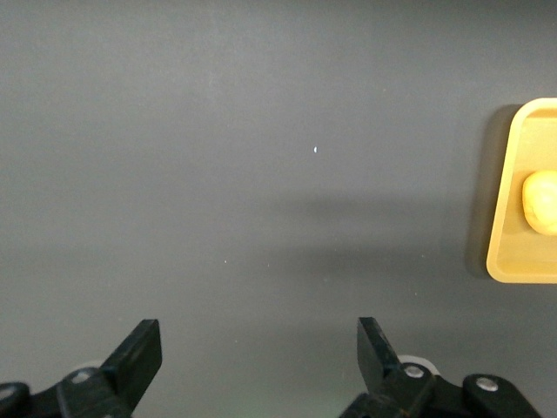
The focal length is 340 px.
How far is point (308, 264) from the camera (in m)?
0.529
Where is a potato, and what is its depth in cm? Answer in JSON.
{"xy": [542, 200], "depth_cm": 45.0}
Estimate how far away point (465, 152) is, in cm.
48.1
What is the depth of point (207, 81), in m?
0.459
